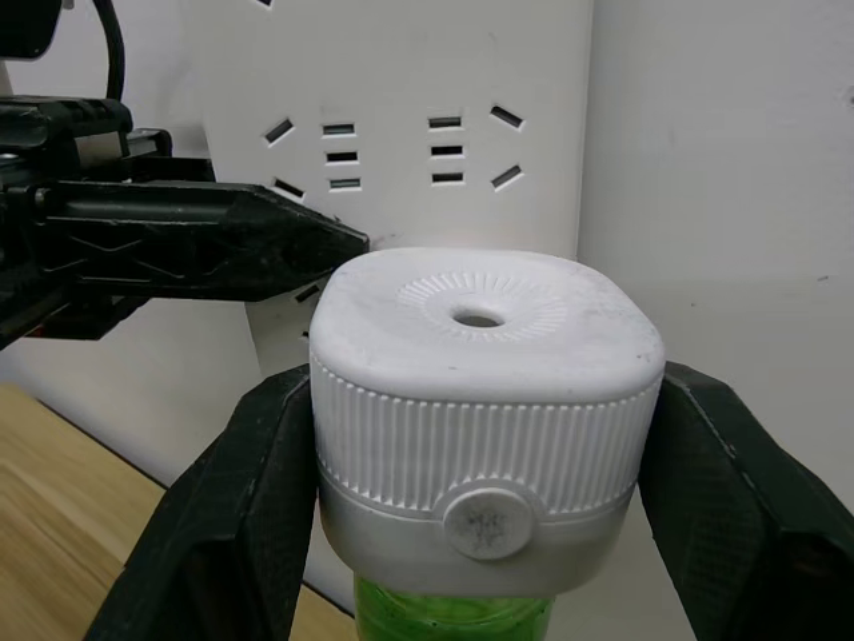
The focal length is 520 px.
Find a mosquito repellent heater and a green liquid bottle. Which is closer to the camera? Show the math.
Mosquito repellent heater: pixel (486, 402), depth ≈ 6.8 cm
Green liquid bottle: pixel (455, 616), depth ≈ 9.2 cm
Comparison: 6.8 < 9.2
Closer to the camera: mosquito repellent heater
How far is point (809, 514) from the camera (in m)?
0.059
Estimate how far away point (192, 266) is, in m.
0.117
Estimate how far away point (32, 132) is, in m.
0.109
